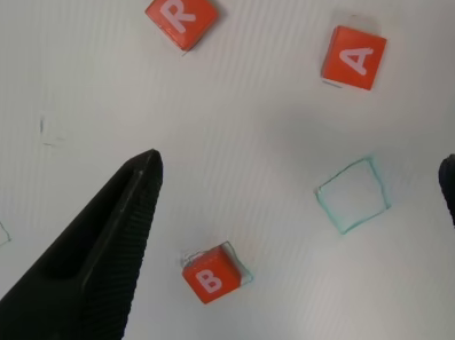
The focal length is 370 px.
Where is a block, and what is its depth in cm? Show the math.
Location: (357, 47)
Endpoints: (345, 83), (361, 32)
Size in the image = sqrt((361 - 345)^2 + (83 - 32)^2) = 53 px
Real size ≈ 2.9 cm
Distance from the camera = focal length * real size / size in the image = 370 * 2.9 / 53 = 20.2 cm
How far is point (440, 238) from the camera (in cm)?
26.0
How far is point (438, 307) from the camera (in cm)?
27.7
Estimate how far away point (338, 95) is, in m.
0.23
